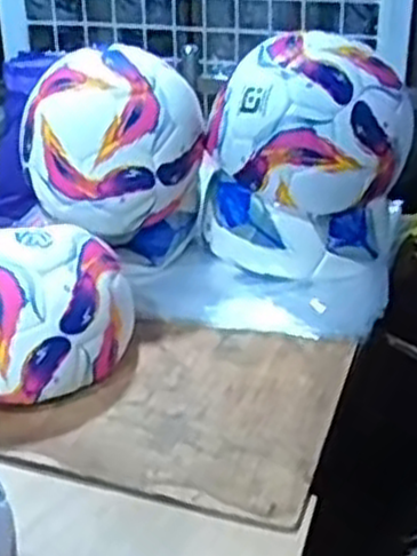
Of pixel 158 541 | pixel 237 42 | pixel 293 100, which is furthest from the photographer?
pixel 237 42

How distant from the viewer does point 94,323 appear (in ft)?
2.675

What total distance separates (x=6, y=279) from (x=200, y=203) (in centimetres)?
32.0

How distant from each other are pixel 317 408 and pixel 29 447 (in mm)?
254

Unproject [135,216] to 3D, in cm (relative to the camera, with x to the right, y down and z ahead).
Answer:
(-7.6, -6.4, 93.7)

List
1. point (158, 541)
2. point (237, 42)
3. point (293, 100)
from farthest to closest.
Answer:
1. point (237, 42)
2. point (293, 100)
3. point (158, 541)

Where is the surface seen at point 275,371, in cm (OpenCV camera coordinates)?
(6.3, 8.7, 85.4)

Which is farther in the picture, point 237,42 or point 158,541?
point 237,42

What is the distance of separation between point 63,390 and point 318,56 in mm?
403

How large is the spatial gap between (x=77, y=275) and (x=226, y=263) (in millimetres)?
242

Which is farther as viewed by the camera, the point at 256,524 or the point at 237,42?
the point at 237,42

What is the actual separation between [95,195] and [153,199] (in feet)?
0.207

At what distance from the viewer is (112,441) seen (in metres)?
0.780

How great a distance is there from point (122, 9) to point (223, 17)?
0.507 feet

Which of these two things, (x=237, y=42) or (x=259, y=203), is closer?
(x=259, y=203)

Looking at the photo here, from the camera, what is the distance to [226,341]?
2.957 ft

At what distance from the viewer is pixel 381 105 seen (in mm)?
894

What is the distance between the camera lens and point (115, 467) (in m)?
0.747

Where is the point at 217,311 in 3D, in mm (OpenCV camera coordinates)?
(9, 35, 932)

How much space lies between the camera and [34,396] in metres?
0.796

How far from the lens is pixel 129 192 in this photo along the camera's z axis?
0.916m

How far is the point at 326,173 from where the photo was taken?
0.886 m

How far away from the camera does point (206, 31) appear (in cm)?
135.5
